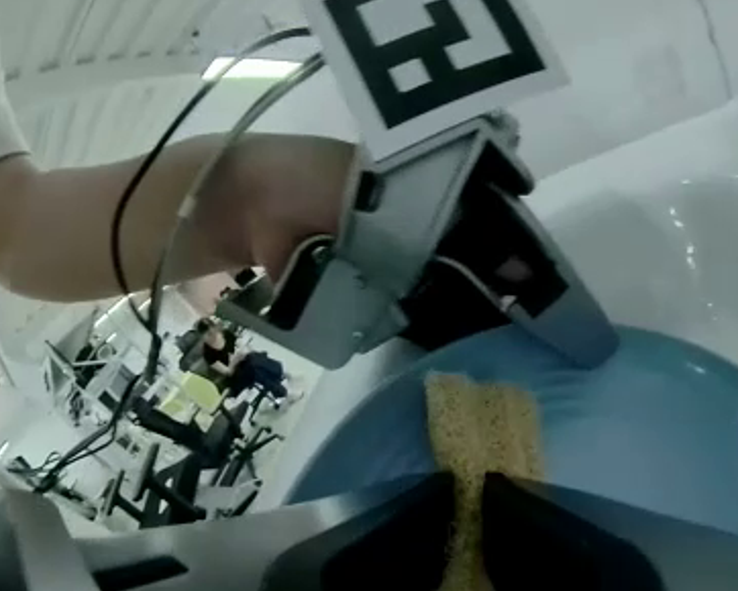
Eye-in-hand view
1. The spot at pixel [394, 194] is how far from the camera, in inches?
The depth is 3.8 in.
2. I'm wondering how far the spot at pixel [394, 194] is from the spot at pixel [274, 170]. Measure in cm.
My estimate is 6.4 cm.
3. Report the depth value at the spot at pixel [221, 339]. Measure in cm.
Maybe 285.4 cm.
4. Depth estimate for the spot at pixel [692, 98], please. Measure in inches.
Roughly 6.9 in.
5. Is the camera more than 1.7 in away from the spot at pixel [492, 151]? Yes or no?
Yes
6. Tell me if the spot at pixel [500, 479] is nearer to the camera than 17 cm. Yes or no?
Yes
